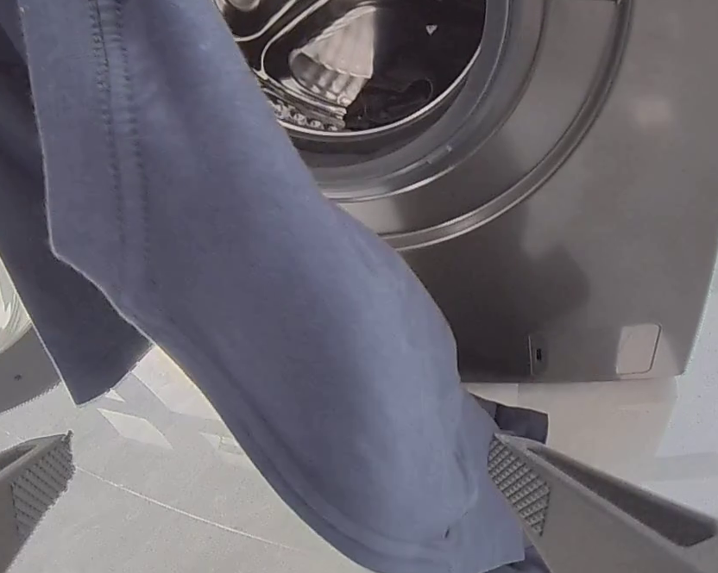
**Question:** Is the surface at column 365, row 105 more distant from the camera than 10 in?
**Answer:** Yes.

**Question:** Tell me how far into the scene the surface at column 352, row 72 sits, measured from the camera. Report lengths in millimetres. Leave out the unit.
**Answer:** 593

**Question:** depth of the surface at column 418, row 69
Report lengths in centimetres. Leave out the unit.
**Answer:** 43.0

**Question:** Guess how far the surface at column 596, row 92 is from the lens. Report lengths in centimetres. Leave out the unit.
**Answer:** 26.8

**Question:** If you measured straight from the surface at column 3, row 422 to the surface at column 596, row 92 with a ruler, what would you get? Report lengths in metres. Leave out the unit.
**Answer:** 1.070

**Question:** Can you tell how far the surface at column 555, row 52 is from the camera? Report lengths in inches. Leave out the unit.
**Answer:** 10.2

